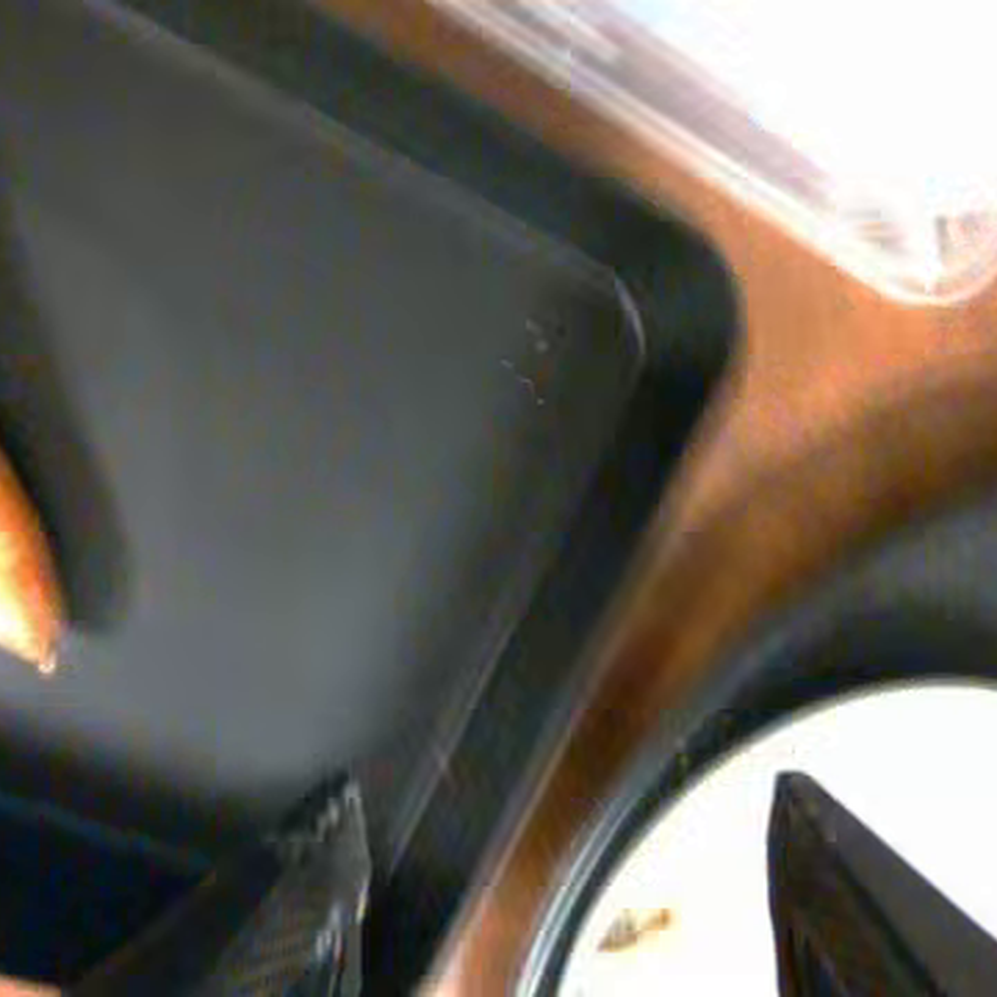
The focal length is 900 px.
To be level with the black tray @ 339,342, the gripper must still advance 12.6 cm.
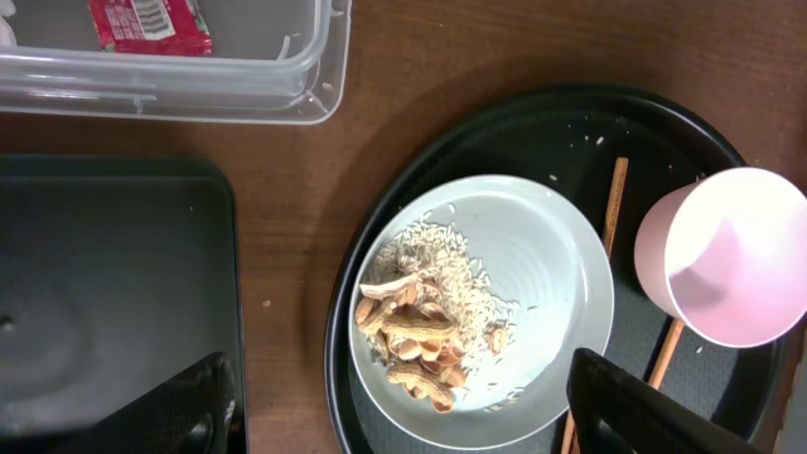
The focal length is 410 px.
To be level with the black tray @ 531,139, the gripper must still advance 21.4 cm.
